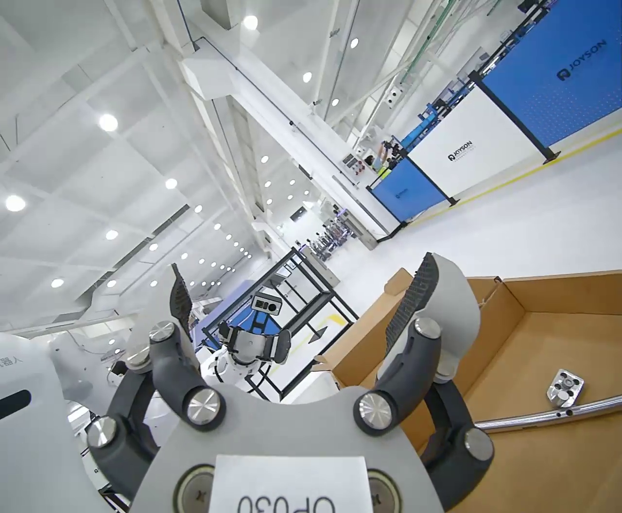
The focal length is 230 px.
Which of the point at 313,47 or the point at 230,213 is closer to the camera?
the point at 313,47

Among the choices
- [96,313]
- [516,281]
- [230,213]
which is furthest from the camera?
[230,213]

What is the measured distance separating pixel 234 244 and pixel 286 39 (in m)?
4.260

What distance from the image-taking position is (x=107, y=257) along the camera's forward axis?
162.63 inches

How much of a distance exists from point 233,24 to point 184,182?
8.357ft

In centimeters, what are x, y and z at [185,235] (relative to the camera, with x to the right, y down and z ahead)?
(-237.4, -35.8, 538.3)

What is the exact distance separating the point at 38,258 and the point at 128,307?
7.751 feet

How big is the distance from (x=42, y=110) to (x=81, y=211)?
4.695 feet

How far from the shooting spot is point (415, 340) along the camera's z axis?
2.74 inches

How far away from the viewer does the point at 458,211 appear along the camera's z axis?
8.910 ft

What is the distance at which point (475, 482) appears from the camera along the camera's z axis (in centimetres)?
5.2

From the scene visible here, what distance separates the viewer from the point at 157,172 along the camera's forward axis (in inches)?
142.54

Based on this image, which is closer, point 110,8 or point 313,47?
point 110,8

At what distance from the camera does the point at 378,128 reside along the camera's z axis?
5.875 m

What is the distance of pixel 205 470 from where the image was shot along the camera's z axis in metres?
0.049

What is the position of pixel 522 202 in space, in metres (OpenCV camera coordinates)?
(1.845, -0.391, 1.677)

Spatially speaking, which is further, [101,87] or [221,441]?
[101,87]

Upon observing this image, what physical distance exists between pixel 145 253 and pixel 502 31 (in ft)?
25.651

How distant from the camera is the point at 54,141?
2.376 m

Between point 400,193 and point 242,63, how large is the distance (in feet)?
9.766

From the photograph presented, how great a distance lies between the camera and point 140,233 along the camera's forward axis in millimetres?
4336

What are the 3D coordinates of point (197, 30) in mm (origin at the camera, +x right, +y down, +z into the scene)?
(-961, -2357, 2369)

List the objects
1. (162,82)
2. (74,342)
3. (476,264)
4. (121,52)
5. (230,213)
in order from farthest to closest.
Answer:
(230,213)
(162,82)
(121,52)
(476,264)
(74,342)
